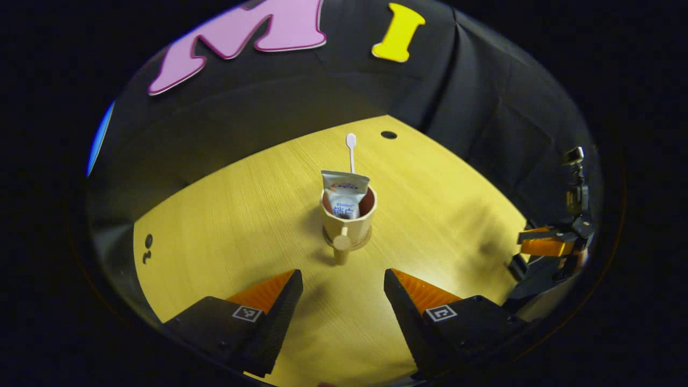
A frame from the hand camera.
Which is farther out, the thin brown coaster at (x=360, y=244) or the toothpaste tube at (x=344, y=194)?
The thin brown coaster

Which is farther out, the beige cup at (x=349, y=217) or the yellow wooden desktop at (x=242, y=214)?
The yellow wooden desktop

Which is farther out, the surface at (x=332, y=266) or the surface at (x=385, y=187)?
The surface at (x=385, y=187)

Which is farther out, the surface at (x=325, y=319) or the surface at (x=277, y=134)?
The surface at (x=277, y=134)

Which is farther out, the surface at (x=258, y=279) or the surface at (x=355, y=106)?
The surface at (x=355, y=106)

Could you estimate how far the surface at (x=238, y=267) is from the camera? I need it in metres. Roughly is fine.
0.25 m

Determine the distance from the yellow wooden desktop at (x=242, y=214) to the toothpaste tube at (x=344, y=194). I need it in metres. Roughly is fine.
0.26 m

